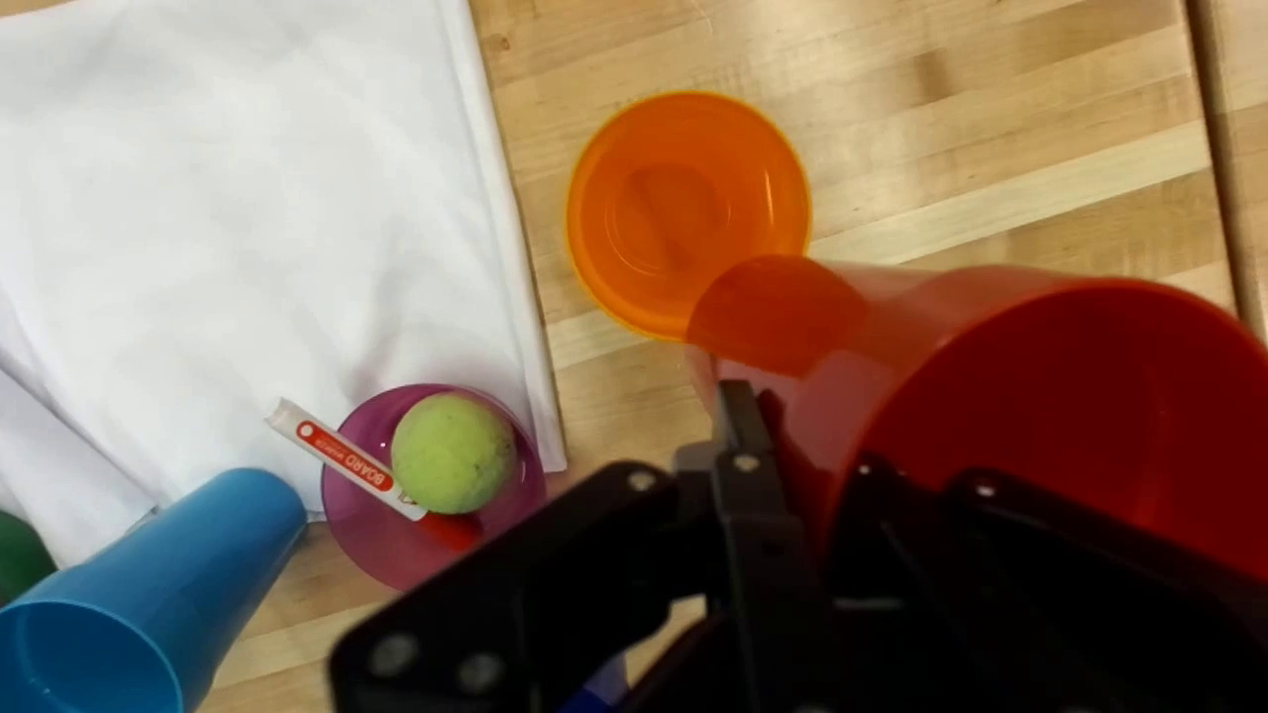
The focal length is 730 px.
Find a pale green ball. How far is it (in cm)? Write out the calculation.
Position in the image: (456, 458)
Opposite edges: (401, 421), (500, 487)
Apparent size = √((500 - 401)² + (487 - 421)²) = 119 px
Physical size ≈ 6.1 cm
Depth = focal length · physical size / apparent size = 730 · 6.1 / 119 = 37.4 cm
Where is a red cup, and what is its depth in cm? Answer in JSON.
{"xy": [1081, 382], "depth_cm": 17.4}
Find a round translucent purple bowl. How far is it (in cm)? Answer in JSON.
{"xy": [389, 546], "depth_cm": 40.8}
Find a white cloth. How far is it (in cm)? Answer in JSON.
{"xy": [262, 239], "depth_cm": 40.3}
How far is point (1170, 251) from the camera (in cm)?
41.3
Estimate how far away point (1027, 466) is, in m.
0.189
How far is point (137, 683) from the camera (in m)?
0.353
